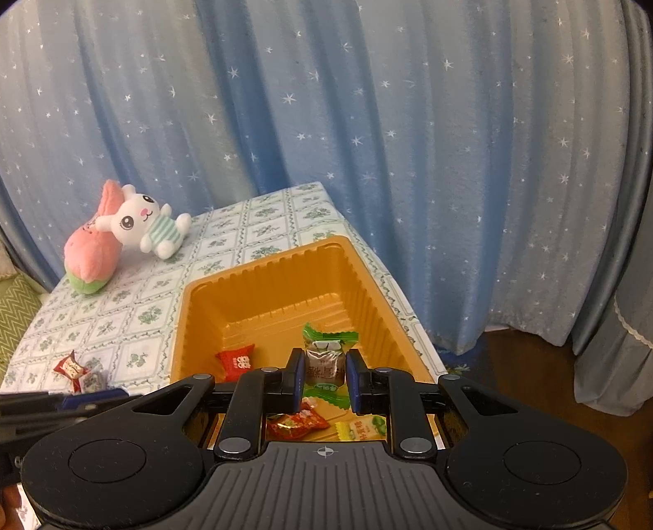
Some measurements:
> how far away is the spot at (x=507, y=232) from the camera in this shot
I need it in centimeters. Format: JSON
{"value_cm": 86.6}
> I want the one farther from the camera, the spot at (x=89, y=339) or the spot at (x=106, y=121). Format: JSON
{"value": "spot at (x=106, y=121)"}
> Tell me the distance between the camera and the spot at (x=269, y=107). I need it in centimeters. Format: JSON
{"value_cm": 68.5}
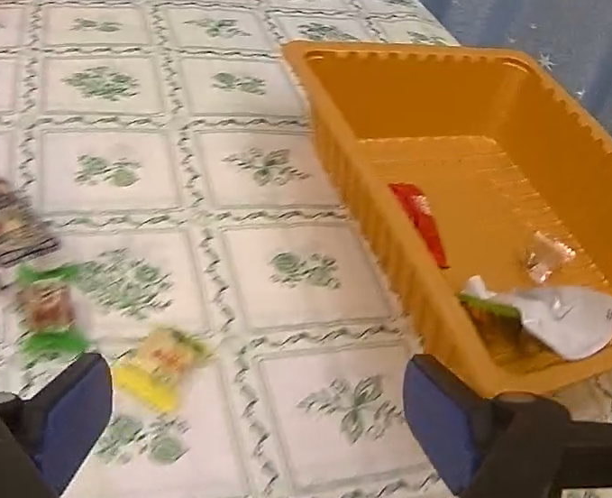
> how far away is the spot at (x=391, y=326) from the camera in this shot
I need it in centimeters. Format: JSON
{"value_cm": 35.2}
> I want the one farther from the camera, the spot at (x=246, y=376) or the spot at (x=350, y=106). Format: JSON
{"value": "spot at (x=350, y=106)"}
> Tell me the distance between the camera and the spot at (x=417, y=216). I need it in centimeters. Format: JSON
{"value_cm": 38.4}
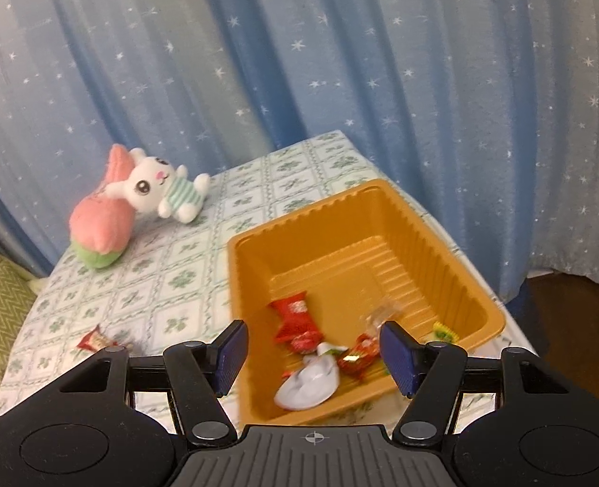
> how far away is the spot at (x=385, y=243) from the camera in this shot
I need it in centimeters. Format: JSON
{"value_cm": 43.3}
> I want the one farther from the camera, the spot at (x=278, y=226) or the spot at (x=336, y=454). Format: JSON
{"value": "spot at (x=278, y=226)"}
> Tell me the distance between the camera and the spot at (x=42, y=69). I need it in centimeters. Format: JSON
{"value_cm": 74.5}
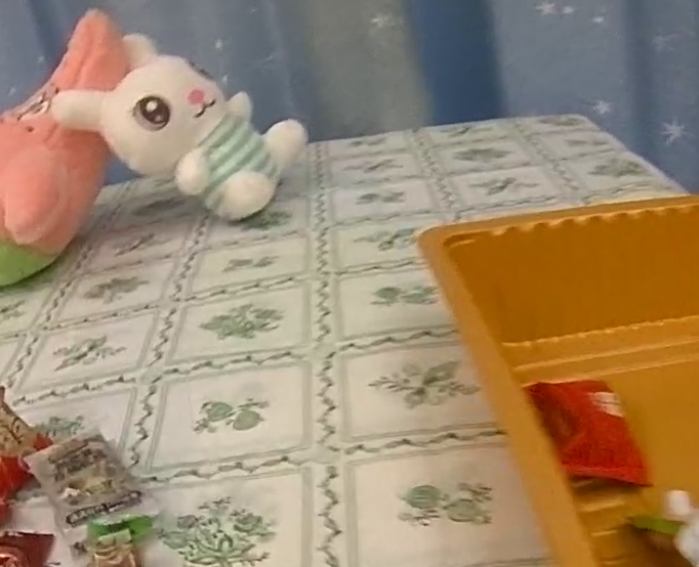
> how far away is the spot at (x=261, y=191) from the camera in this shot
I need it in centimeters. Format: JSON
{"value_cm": 58.6}
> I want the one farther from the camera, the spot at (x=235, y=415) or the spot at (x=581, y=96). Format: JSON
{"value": "spot at (x=581, y=96)"}
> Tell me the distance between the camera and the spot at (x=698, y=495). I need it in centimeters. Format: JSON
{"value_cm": 29.0}
